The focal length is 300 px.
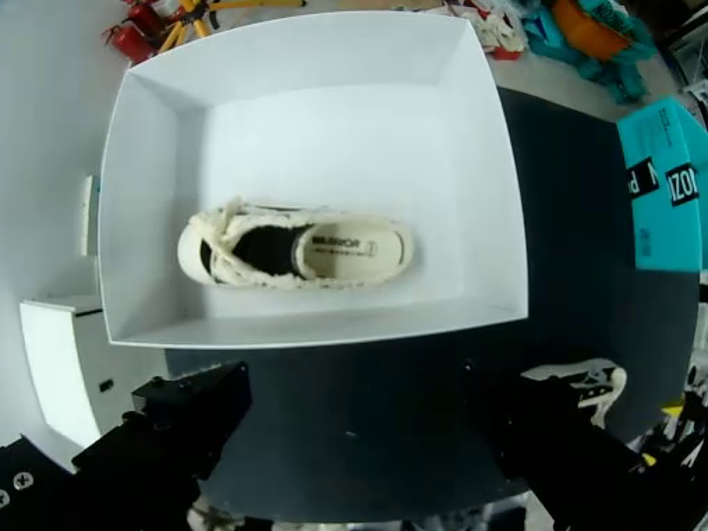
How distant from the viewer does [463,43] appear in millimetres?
231

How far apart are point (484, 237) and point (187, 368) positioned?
1.330ft

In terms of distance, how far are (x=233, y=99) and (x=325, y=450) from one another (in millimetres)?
497

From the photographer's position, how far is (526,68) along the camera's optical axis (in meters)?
1.095

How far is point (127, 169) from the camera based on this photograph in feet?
0.770

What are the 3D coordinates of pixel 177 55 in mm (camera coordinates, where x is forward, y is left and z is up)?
(212, 190, 226)

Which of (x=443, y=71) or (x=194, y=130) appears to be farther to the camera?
(x=194, y=130)

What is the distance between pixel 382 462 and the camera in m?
0.346

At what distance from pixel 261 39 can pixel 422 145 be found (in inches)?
9.07

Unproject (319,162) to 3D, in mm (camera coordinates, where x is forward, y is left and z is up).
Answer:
(340, 41, 125)

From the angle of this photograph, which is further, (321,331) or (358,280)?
(358,280)

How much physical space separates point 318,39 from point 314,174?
16.2 centimetres

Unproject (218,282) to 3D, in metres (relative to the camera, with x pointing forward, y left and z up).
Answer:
(0.297, 0.148, -0.018)

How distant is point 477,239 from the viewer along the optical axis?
0.293m

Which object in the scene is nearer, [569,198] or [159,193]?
[159,193]

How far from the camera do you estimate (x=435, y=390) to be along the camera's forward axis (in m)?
0.345

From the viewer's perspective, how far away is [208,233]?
26.3 centimetres

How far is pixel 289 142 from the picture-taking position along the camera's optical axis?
339 mm

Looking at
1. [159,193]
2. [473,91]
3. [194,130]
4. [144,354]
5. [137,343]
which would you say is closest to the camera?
[137,343]

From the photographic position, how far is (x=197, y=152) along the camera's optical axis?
0.338 m

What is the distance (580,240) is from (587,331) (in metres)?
0.144

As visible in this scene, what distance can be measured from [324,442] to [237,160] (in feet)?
1.270

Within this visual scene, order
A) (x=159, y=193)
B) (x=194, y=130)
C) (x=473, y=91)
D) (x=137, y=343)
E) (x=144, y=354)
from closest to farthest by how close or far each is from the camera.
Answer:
(x=137, y=343), (x=473, y=91), (x=159, y=193), (x=194, y=130), (x=144, y=354)
